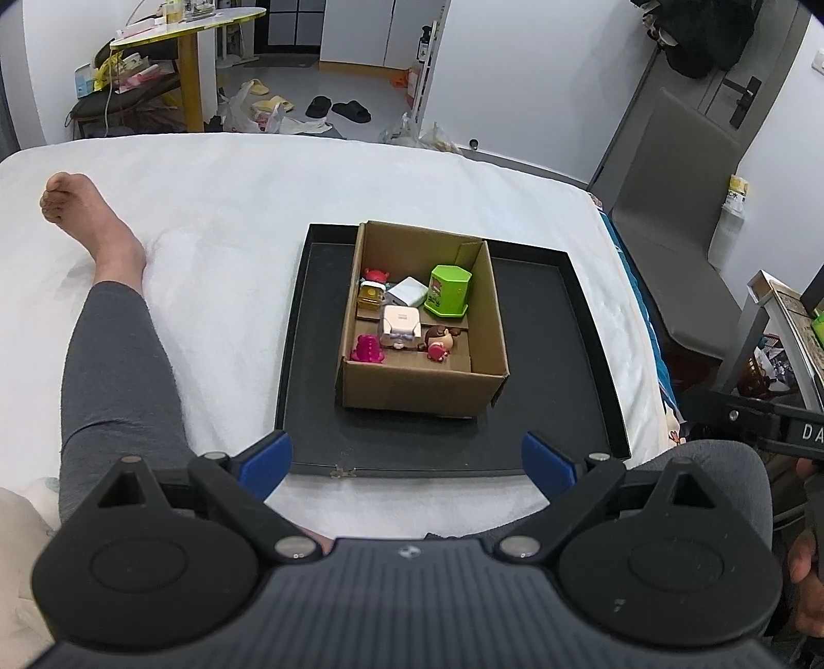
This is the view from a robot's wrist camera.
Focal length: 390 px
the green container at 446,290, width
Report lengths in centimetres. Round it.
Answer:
5
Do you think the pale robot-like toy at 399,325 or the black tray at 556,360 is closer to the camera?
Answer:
pale robot-like toy
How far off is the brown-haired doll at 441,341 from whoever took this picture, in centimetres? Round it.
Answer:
42
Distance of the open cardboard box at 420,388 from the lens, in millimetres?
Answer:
343
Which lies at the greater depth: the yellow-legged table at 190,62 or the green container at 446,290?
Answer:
yellow-legged table
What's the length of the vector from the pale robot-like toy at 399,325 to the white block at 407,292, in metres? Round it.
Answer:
0.07
